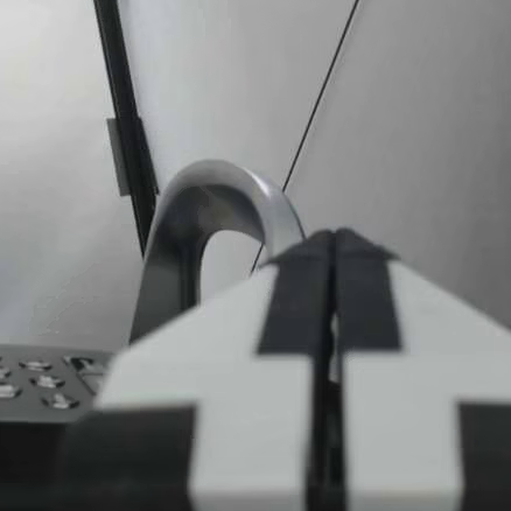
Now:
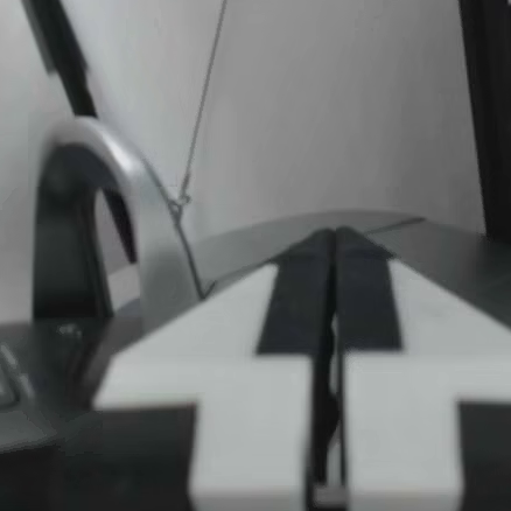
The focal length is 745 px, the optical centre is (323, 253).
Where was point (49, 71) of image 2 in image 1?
[122, 192]
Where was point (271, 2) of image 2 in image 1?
[352, 127]
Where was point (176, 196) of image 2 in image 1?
hidden
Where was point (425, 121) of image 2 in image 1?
[494, 236]
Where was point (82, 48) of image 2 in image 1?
[157, 171]
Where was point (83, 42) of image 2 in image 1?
[159, 166]
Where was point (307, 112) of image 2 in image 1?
[375, 229]
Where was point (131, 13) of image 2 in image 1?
[212, 138]
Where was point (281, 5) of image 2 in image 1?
[362, 129]
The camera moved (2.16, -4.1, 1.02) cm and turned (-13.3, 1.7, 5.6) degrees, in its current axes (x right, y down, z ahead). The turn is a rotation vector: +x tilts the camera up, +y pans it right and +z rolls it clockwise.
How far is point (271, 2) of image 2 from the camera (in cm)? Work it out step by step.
Match in image 1: (352, 127)
Lens distortion: small
Without the rotation = (352, 127) rotated by (13.3, -1.7, -5.6) degrees = (309, -63)
Disparity in y = -63 - 2 = -65 px
Pixels from centre = -63 - 253 = -316 px
Depth = (focal length × move down - pixels from centre × move ahead) / disparity = (745 × (-4.1) - (-316) × 1.02) / (-65) = (-3054.5 - (-322.32)) / (-65) = -2732.18 / (-65) = 42.0 cm
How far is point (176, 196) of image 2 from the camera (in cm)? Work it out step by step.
Match in image 1: hidden, so can't triangulate
Depth ≈ 65.8 cm
